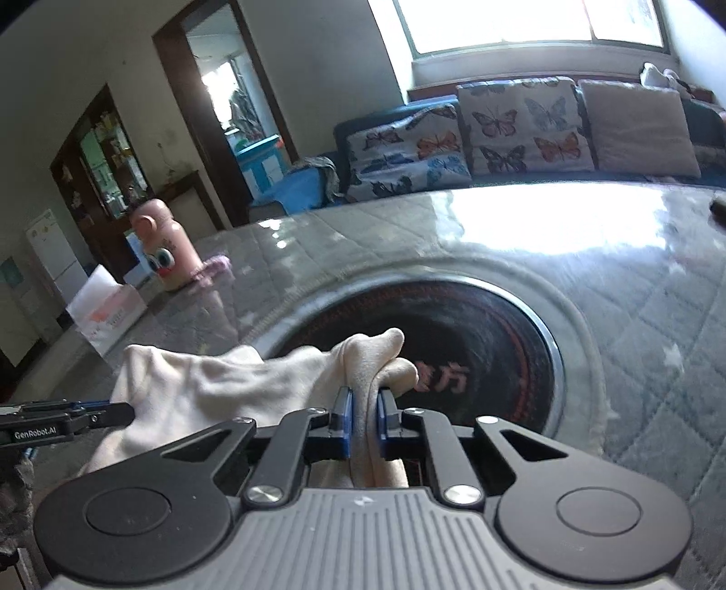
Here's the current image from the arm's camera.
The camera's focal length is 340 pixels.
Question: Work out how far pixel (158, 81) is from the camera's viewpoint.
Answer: 181.6 cm

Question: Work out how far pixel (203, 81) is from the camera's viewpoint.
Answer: 201.0 cm

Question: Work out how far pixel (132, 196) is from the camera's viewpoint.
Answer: 227.8 cm

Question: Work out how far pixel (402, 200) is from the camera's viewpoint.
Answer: 48.9 cm

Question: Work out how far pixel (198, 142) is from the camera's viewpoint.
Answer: 212.9 cm

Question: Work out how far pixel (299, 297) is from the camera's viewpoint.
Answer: 35.2 cm

